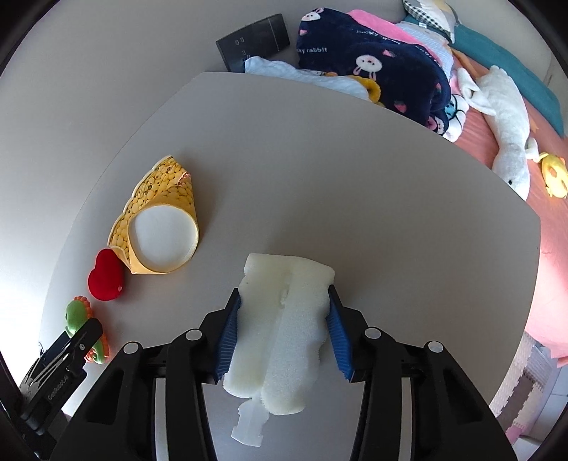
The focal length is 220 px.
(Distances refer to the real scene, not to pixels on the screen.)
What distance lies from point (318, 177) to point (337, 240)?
0.164ft

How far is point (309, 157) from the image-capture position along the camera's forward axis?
0.532 ft

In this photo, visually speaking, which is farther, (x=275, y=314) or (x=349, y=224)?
(x=349, y=224)

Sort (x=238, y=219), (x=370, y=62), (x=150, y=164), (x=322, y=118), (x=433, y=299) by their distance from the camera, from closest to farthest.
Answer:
1. (x=433, y=299)
2. (x=238, y=219)
3. (x=322, y=118)
4. (x=150, y=164)
5. (x=370, y=62)

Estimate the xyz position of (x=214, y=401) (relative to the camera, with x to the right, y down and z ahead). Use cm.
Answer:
(-4.7, 11.6, 10.9)

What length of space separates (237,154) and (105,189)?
190mm

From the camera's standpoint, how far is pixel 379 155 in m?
0.15

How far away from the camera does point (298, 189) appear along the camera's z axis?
15.4 cm

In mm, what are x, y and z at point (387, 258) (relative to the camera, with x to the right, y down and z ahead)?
(65, 17, 126)

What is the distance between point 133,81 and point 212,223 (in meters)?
0.25

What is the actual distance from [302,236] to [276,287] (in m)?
0.05

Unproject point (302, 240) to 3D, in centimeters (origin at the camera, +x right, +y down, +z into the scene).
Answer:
(1.2, 0.7, 14.0)

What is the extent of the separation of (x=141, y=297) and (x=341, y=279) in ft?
0.51

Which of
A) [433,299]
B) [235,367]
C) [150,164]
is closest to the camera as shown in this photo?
[235,367]

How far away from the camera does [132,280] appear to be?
0.15m

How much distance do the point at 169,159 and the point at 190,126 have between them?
0.205 feet

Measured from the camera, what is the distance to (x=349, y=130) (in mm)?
167

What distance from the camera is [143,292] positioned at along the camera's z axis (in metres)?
0.15

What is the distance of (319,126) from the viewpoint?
0.568 ft

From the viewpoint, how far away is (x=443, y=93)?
23.5 cm

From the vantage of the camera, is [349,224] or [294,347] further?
[349,224]

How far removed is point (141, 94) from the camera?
21.1cm
